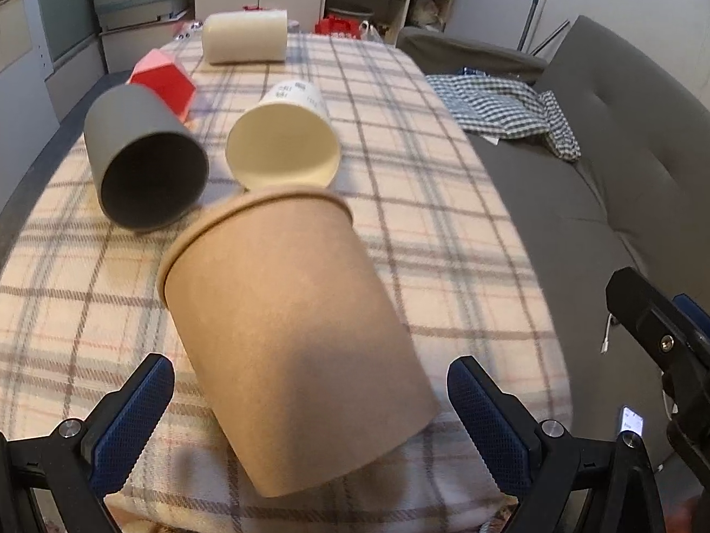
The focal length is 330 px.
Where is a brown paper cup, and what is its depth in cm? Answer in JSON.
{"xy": [314, 382], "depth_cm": 8.6}
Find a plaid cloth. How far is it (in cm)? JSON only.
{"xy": [73, 316], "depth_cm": 16.1}
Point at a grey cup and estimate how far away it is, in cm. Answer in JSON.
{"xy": [149, 167], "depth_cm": 21.6}
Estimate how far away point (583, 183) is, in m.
0.675
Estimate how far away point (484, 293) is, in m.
0.195
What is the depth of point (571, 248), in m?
0.523
